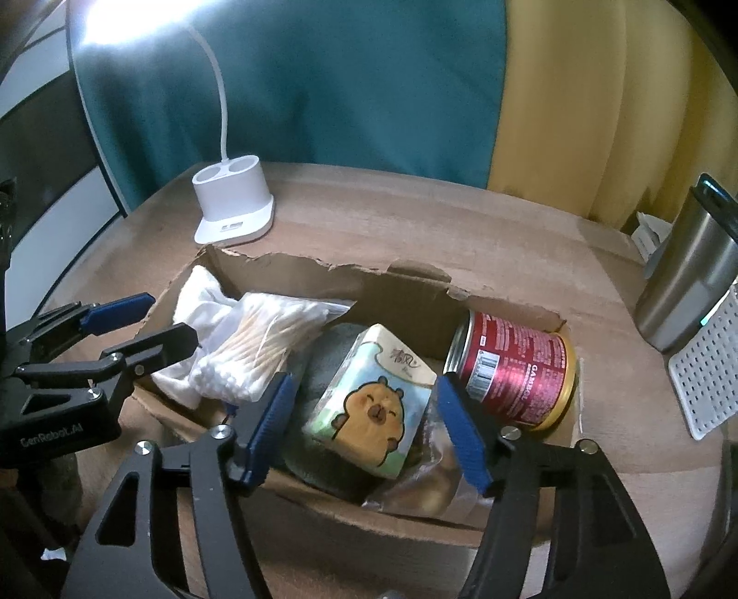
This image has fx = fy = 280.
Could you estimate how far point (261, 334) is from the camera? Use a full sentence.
The camera depth at point (261, 334) is 5.7 in.

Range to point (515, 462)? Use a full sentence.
The picture puts point (515, 462) at a depth of 2.4 in.

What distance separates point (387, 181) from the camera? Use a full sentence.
As far as I can tell, point (387, 181) is 15.0 in from the camera.

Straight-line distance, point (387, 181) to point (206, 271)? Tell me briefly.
Straight-line distance, point (387, 181) to point (206, 271): 11.4 in.

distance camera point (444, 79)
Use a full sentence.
The distance from the camera to point (444, 79) is 10.0 in.

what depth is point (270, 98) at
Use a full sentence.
From where the picture was taken, point (270, 98) is about 13.6 in away.

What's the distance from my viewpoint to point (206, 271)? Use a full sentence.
Seen from the camera, point (206, 271) lies at a depth of 7.2 in.

